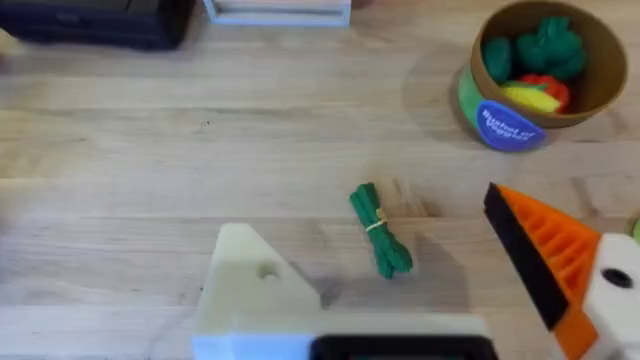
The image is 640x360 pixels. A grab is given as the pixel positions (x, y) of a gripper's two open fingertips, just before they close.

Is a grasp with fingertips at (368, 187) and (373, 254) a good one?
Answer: No

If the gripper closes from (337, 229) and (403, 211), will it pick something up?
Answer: Yes

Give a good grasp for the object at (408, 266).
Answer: [[356, 238], [396, 223]]

